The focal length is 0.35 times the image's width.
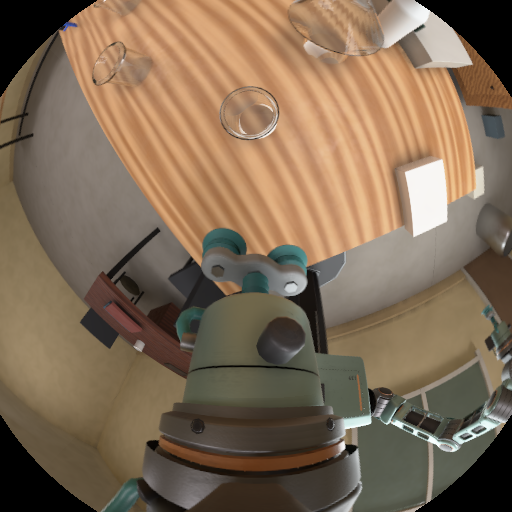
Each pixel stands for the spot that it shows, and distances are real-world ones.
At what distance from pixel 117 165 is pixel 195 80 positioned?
5.114 ft

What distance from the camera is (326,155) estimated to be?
0.339m

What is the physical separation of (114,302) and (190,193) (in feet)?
3.835

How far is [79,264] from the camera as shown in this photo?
88.57 inches

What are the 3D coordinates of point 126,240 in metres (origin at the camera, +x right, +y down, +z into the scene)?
(-1.476, -0.177, 1.699)

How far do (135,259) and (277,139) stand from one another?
2139 millimetres

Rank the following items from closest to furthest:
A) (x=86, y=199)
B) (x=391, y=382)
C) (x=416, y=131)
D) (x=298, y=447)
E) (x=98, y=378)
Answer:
1. (x=298, y=447)
2. (x=416, y=131)
3. (x=391, y=382)
4. (x=86, y=199)
5. (x=98, y=378)

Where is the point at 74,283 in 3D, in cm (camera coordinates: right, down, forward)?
(-441.9, 67.0, 279.5)

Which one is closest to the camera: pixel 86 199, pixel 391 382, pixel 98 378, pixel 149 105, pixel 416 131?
pixel 416 131

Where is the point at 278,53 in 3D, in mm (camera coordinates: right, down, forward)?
(48, -436, 211)

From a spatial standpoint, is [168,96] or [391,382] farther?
[391,382]

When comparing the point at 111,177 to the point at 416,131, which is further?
the point at 111,177

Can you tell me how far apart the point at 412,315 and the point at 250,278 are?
92.94 inches

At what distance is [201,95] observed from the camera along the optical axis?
0.944 feet

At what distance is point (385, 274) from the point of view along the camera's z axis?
146.5 centimetres

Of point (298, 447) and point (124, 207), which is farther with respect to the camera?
point (124, 207)

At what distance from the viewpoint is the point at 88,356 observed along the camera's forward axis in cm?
277.7

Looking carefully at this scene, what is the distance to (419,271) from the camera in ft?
4.501

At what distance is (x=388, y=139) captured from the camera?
0.917ft

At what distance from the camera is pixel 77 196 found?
4.711ft

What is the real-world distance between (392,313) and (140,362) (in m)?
5.689

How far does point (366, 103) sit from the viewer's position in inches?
9.65

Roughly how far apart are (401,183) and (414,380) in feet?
6.227
